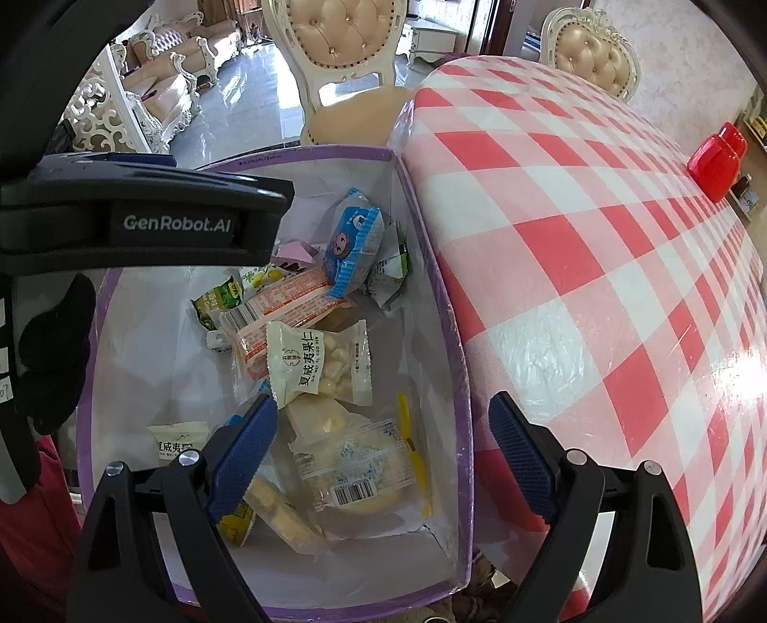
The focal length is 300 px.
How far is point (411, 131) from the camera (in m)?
0.220
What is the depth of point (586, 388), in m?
0.133
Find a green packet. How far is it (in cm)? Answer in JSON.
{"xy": [225, 297], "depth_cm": 26.9}
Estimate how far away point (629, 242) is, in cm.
18.8
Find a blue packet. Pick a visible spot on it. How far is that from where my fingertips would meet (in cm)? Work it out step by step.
Where the fingertips would meet: at (387, 400), depth: about 12.9 cm
Blue packet: at (353, 247), depth: about 21.9 cm
Ahead = object depth - fingertip depth = 21.9 - 12.9 = 9.0 cm
Right of the fingertips: about -2.5 cm
Down from the fingertips: about -9.1 cm
Straight-line distance = sqrt(ahead^2 + right^2 + down^2) = sqrt(9.0^2 + (-2.5)^2 + (-9.1)^2) = 13.0 cm
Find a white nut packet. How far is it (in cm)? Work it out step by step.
Location: (315, 362)
Edge pixels: (268, 365), (369, 361)
Size in the image = sqrt((369 - 268)^2 + (365 - 361)^2) = 101 px
Real size: about 7.8 cm
Depth = focal length * real size / size in the image = 300 * 7.8 / 101 = 23.2 cm
